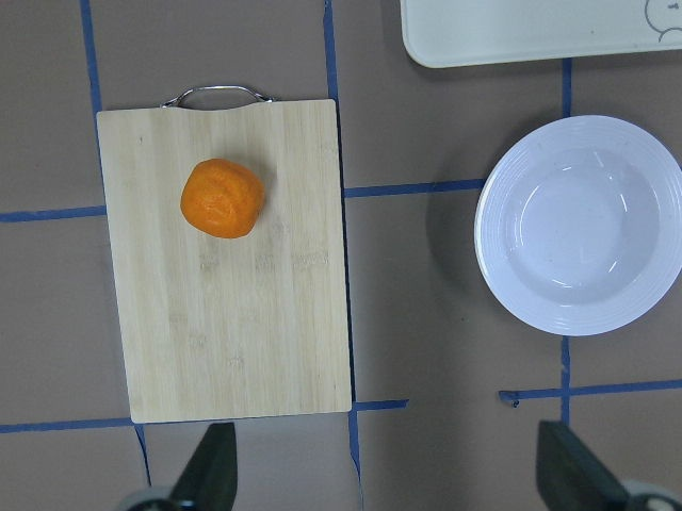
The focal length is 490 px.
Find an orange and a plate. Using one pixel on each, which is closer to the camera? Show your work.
Orange: at (224, 194), depth ≈ 44.0 cm
Plate: at (579, 223), depth ≈ 52.3 cm
Depths: 44.0 < 52.3
Closer: orange
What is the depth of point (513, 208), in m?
0.508
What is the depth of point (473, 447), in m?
0.563
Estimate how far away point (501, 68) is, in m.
0.504
